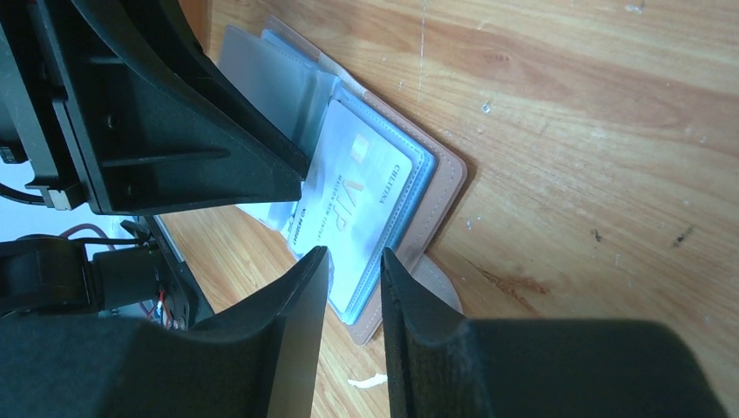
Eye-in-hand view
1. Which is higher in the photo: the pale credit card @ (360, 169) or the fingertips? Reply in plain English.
In the photo, the pale credit card @ (360, 169) appears higher than the fingertips.
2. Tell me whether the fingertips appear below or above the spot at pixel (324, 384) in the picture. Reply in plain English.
In the picture, the fingertips are above the spot at pixel (324, 384).
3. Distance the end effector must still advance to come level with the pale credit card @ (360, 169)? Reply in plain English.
Counting only the direction the gripper points, the pale credit card @ (360, 169) is ahead of the jaw tips by 3.2 cm.
